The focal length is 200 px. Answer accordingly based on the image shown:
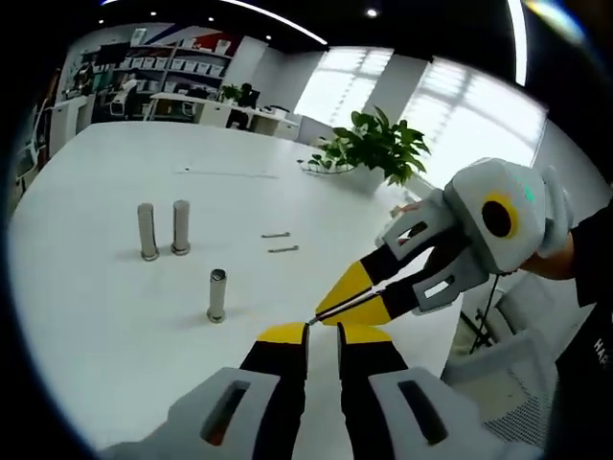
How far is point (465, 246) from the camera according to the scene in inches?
4.84

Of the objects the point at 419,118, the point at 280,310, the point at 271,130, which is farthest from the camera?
the point at 271,130

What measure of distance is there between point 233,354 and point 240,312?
48 mm

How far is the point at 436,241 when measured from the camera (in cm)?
13.1

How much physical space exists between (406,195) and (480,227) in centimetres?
133.1

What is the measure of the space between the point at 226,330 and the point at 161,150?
1.667ft

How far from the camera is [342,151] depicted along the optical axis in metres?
0.75

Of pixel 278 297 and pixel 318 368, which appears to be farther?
pixel 278 297

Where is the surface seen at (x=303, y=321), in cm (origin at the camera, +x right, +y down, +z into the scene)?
(-1.7, 9.9, 21.2)

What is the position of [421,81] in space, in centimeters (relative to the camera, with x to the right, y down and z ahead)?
(147.4, -215.4, 201.0)

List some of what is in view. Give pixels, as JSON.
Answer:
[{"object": "thin wire cotter pin", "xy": [333, 310]}]

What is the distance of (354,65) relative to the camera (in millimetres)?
2877

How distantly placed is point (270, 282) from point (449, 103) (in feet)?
9.57

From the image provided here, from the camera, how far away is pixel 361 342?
0.264 feet

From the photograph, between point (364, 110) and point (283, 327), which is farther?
point (364, 110)

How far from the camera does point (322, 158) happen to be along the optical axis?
719 mm

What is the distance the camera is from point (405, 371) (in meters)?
0.06

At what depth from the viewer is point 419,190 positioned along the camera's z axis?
221.3cm
